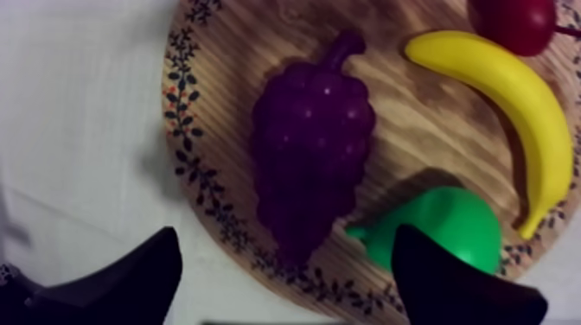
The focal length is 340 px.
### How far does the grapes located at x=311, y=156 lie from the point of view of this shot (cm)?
15.7

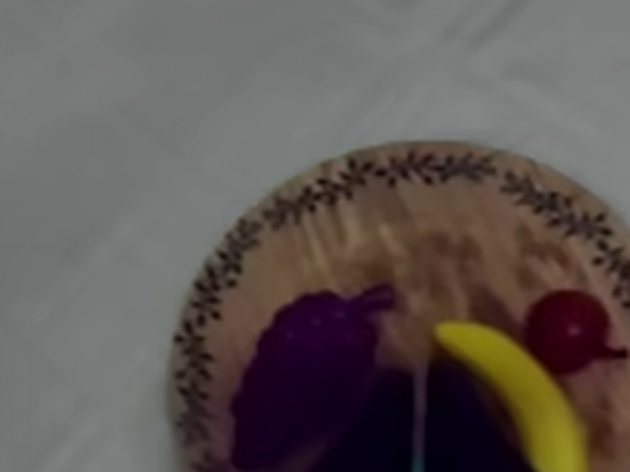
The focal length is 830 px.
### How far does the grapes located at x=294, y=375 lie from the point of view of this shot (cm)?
44.4

